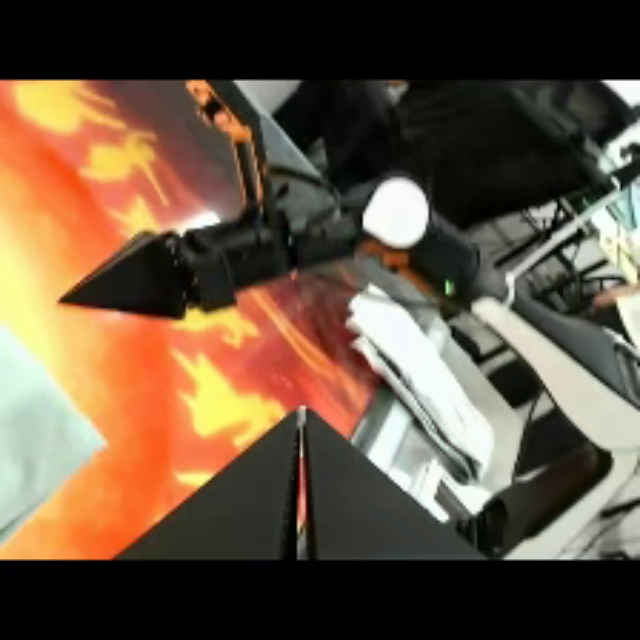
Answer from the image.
From the camera's viewpoint, the closer of the spot at pixel <30, 127> and the spot at pixel <347, 398> is the spot at pixel <30, 127>.
Relative to the camera, the spot at pixel <38, 224> sits at a depth of 28.5 in.
Of the spot at pixel <112, 330> and the spot at pixel <492, 407>, the more distant from the viewpoint is the spot at pixel <492, 407>.
Relative to the camera, the spot at pixel <141, 501> sits at a depth of 25.8 in.
The spot at pixel <507, 435> appears at a camera distance of 48.6 in.
The segment joining the spot at pixel <492, 407> and the spot at pixel <112, 330> has a length of 30.6 in.
Straight-line distance, the spot at pixel <30, 127> to the spot at pixel <507, 435>: 36.2 in.
